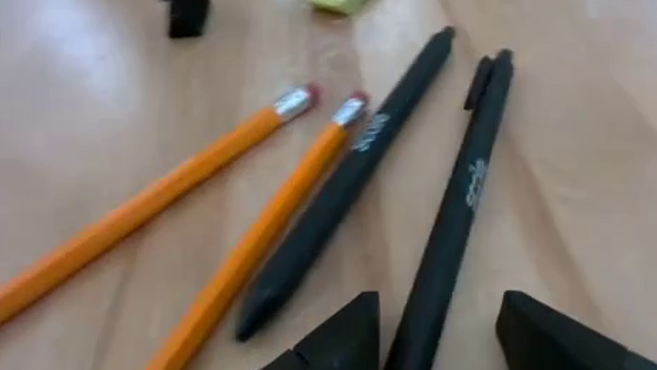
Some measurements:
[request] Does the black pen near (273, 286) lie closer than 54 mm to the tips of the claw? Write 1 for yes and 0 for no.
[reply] 1
